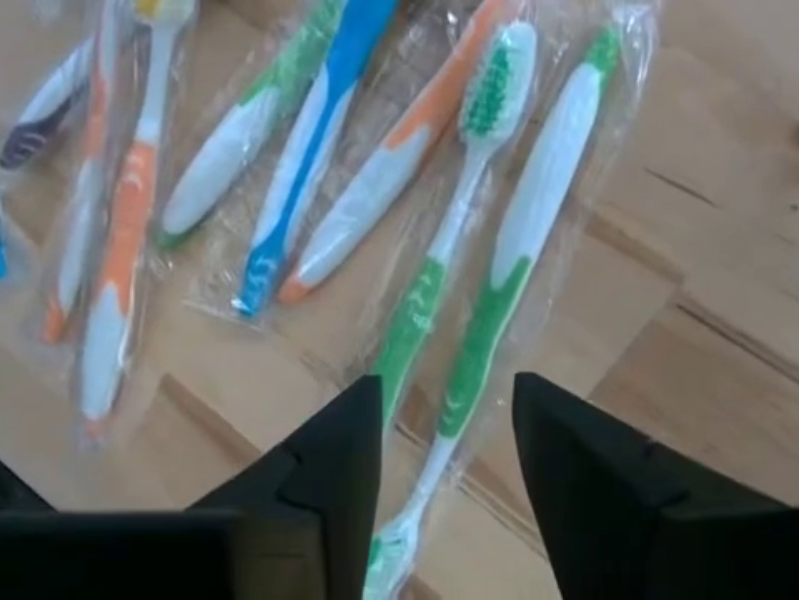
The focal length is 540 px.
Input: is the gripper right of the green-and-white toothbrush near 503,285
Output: no
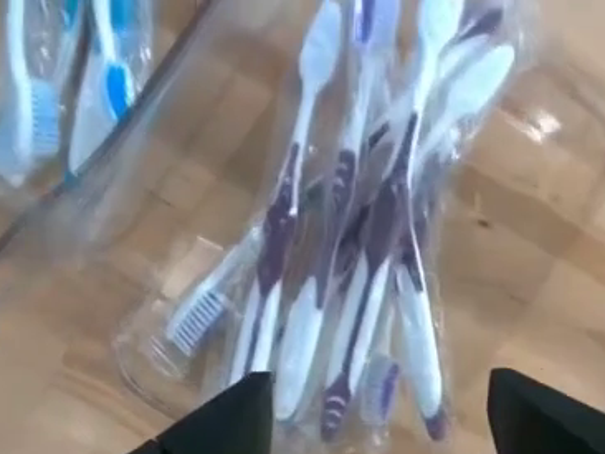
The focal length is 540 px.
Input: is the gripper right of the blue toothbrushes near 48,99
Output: yes
